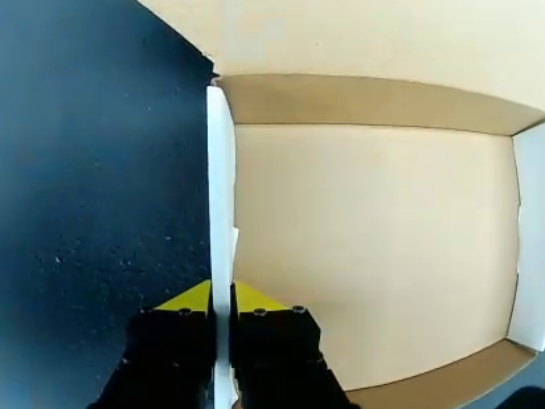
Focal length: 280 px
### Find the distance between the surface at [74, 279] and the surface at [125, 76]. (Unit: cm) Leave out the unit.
11.3

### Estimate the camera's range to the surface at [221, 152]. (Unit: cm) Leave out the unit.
9.2

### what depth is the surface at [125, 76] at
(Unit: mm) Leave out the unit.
121

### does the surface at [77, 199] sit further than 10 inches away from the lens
Nope

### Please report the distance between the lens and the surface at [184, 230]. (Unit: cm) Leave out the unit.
11.9

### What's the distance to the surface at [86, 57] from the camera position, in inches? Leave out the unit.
4.7

